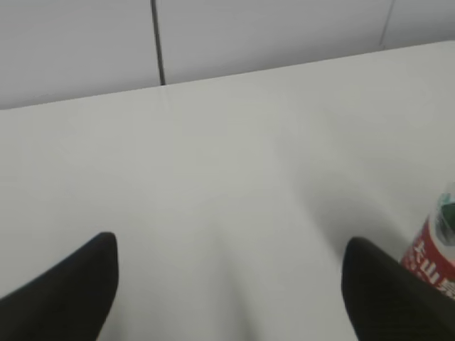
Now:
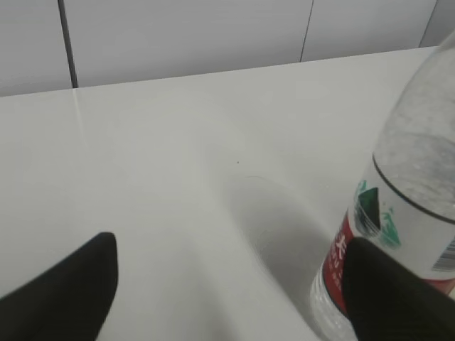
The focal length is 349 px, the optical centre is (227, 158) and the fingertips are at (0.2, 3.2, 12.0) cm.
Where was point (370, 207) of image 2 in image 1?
[452, 220]
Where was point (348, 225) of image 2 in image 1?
[428, 232]
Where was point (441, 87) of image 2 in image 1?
out of view
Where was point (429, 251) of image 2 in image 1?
out of view
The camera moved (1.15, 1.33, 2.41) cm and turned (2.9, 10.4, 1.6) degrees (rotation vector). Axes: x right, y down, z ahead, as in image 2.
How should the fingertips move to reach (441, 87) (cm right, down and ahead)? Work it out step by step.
In image 1: out of view, so can't triangulate
Depth ~ 13.1 cm
Right of the camera = (x - centre x) * depth / focal length = (441 - 227) * 13.1 / 349 = 8.0 cm
Down from the camera = (y - centre y) * depth / focal length = (87 - 158) * 13.1 / 349 = -2.7 cm
Offset = (right, down, depth) - fingertips = (8.0, -2.7, 13.1) - (0.2, 3.2, 12.0) = (7.8, -5.9, 1.1) cm
Would closing now pinch that exact spot? no
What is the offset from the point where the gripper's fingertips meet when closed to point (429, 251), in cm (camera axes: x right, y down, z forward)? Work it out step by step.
In image 1: out of view, so can't triangulate
Depth ~ 14.5 cm
Right of the camera = (x - centre x) * depth / focal length = (429 - 227) * 14.5 / 349 = 8.4 cm
Down from the camera = (y - centre y) * depth / focal length = (251 - 158) * 14.5 / 349 = 3.9 cm
Offset = (right, down, depth) - fingertips = (8.4, 3.9, 14.5) - (0.2, 3.2, 12.0) = (8.2, 0.7, 2.5) cm
Would closing now pinch that exact spot? no
